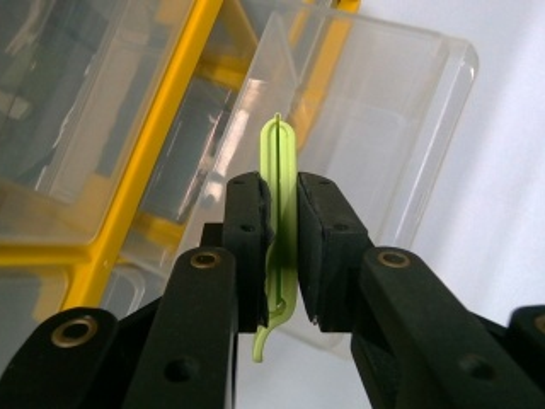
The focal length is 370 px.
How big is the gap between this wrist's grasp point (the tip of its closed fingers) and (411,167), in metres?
0.049

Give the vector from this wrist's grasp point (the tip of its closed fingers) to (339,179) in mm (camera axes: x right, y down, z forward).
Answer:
(55, -24, 219)

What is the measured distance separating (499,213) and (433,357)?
295 mm

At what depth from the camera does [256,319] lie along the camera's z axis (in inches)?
3.25

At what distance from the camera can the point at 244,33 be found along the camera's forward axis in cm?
19.0

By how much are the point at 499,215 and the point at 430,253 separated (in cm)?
6.1

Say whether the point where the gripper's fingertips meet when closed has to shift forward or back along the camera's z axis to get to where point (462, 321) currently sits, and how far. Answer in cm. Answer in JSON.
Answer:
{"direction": "back", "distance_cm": 5.3}

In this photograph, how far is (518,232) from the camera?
0.297m

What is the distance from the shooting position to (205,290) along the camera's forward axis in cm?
6.5

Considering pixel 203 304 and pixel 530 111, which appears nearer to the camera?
pixel 203 304

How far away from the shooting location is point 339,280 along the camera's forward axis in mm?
82

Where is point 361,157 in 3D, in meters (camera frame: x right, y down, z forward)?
(0.078, -0.041, 0.330)

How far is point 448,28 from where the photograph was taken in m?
0.329

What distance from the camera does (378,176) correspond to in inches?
12.79

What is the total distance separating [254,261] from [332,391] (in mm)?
275

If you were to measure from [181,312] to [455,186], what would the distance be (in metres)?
0.302

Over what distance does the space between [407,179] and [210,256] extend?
8.3cm

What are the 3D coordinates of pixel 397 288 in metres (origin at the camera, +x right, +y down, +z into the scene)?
(0.022, 0.015, 0.067)

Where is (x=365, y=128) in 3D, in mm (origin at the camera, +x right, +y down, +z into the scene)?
(82, -67, 332)

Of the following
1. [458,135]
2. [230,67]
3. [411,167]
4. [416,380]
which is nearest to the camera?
[416,380]

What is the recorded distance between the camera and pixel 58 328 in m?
0.059

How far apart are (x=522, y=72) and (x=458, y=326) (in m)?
0.333

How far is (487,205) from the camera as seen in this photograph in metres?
0.304

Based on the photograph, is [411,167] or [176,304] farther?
[411,167]

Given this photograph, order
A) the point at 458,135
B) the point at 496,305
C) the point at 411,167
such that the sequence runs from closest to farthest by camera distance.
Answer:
the point at 411,167, the point at 496,305, the point at 458,135

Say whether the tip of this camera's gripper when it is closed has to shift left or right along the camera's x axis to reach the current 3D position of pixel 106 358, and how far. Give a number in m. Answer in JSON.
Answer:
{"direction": "left", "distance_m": 0.029}

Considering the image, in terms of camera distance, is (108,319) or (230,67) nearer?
(108,319)
